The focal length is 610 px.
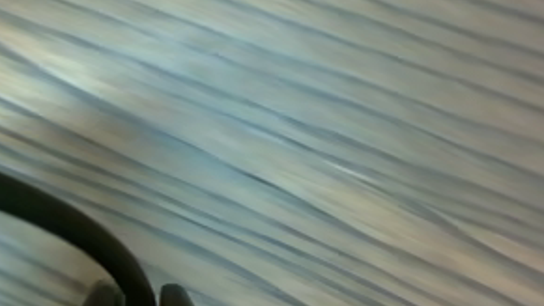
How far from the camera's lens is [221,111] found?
153 mm

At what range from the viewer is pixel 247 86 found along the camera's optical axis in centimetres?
15.5

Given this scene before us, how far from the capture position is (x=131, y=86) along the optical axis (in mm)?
147

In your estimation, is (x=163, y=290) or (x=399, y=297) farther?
(x=399, y=297)

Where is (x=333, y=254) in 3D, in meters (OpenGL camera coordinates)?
(0.014, -0.025, -0.159)

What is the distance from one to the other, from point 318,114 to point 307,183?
0.018m

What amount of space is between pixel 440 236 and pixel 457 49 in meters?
0.049

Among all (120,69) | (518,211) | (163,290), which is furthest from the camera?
(518,211)

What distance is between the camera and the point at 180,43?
151mm

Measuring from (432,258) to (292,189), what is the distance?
40mm

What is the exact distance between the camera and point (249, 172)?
155mm

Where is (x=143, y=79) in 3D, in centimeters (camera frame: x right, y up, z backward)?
(-3.2, 1.8, -14.8)

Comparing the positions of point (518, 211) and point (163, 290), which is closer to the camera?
point (163, 290)

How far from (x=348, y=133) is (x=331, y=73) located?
0.63 inches

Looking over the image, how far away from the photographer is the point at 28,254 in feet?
0.456

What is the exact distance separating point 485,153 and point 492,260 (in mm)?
27

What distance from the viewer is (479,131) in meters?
0.172

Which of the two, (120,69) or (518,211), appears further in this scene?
(518,211)

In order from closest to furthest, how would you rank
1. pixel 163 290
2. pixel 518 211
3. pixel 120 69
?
pixel 163 290
pixel 120 69
pixel 518 211

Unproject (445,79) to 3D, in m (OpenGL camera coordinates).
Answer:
(0.045, 0.020, -0.170)

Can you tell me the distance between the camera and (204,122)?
0.152 meters

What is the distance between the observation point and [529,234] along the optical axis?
6.84 inches

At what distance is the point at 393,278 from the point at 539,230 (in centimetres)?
4.2
